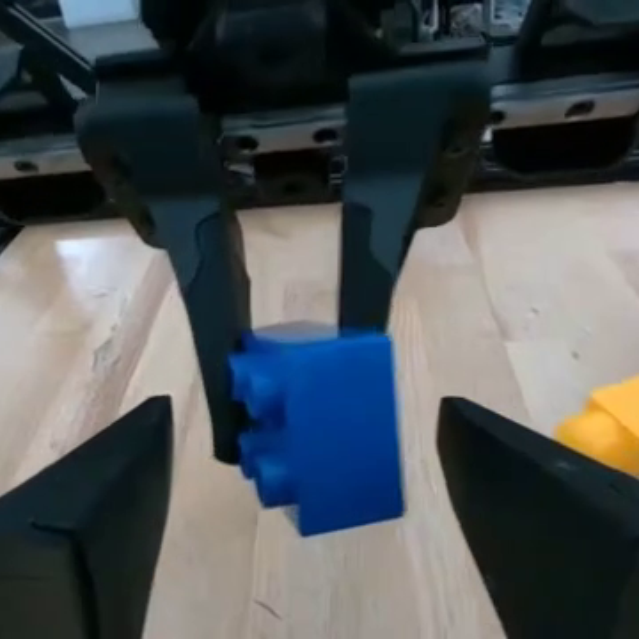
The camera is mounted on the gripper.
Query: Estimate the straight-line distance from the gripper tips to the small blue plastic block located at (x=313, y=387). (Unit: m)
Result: Straight-line range from the fingertips to the small blue plastic block located at (x=313, y=387): 0.017 m.
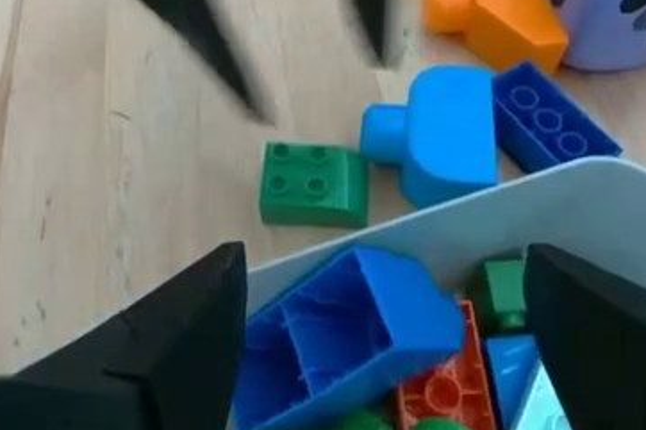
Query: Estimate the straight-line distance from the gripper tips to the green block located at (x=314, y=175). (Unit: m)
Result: Straight-line range from the fingertips to the green block located at (x=314, y=175): 0.142 m.
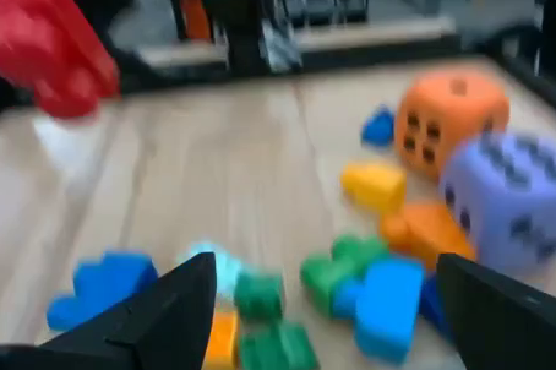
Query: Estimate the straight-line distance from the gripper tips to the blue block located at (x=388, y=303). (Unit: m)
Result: Straight-line range from the fingertips to the blue block located at (x=388, y=303): 0.162 m.
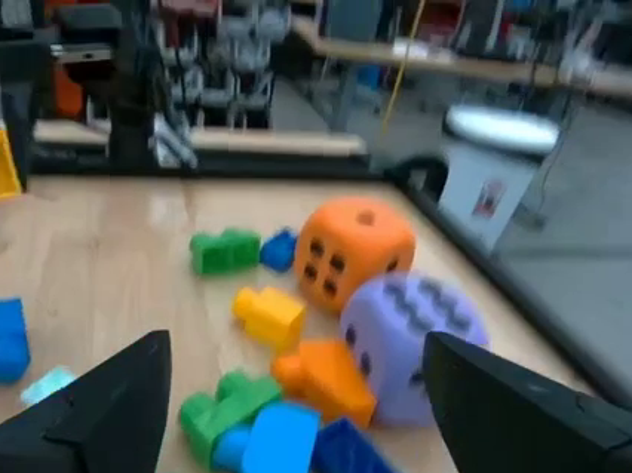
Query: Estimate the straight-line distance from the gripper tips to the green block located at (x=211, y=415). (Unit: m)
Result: Straight-line range from the fingertips to the green block located at (x=211, y=415): 0.196 m.
